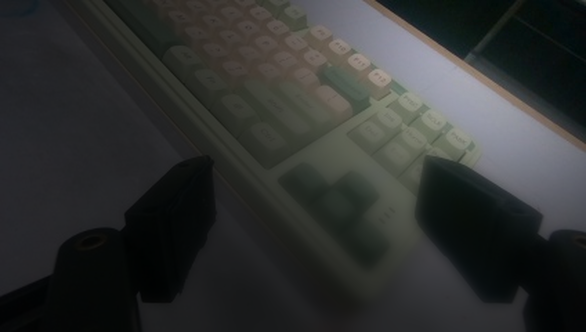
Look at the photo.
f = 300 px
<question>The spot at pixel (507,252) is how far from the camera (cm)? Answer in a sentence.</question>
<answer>Looking through the camera, the spot at pixel (507,252) is about 7.0 centimeters away.</answer>
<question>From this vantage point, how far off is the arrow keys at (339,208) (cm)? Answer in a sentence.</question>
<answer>Along the camera's viewing axis, the arrow keys at (339,208) are 13.6 centimeters out.</answer>
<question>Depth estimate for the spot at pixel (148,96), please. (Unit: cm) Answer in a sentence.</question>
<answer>Seen from the camera, the spot at pixel (148,96) lies at a depth of 17.5 centimeters.</answer>
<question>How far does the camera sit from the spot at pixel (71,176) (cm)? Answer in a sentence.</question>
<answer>The spot at pixel (71,176) appears at a camera distance of 13.6 centimeters.</answer>
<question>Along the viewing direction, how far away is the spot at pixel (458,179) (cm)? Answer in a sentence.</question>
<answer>Along the camera's viewing axis, the spot at pixel (458,179) is 8.3 centimeters out.</answer>
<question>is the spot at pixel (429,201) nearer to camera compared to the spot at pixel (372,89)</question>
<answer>yep</answer>
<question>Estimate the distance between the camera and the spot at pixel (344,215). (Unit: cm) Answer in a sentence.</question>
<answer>The picture puts the spot at pixel (344,215) at a depth of 13.5 centimeters.</answer>
